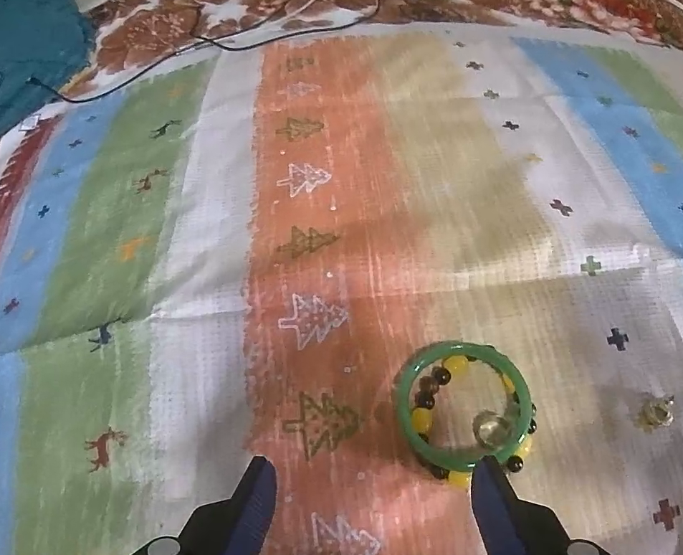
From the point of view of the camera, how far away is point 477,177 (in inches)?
13.09

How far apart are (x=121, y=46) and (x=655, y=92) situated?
2.570 ft

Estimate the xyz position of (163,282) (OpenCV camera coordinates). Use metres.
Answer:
(-0.126, 0.000, 0.297)

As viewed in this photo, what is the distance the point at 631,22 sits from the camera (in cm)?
55.9

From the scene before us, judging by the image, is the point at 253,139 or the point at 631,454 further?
the point at 253,139

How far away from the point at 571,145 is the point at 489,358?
241mm

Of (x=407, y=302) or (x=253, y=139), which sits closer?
(x=407, y=302)

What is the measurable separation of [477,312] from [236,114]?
0.30m

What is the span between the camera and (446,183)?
0.33 metres

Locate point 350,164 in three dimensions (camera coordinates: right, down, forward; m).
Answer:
(0.007, -0.093, 0.353)

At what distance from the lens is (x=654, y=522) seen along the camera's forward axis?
0.17 m

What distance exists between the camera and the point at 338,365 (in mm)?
250

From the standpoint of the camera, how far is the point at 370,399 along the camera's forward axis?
0.775ft

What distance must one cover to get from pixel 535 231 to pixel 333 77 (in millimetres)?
273

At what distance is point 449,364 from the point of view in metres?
0.24

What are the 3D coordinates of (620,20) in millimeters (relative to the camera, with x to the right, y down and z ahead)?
(460, -480, 561)

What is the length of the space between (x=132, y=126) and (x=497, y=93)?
388 mm

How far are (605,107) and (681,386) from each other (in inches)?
12.85

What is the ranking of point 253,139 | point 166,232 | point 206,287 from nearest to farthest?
1. point 206,287
2. point 166,232
3. point 253,139

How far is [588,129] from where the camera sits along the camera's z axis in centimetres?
37.0

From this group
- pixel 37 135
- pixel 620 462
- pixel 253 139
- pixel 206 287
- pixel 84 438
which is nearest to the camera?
pixel 620 462

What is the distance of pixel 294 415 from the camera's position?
0.762 ft

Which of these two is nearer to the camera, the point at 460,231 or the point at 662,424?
the point at 662,424
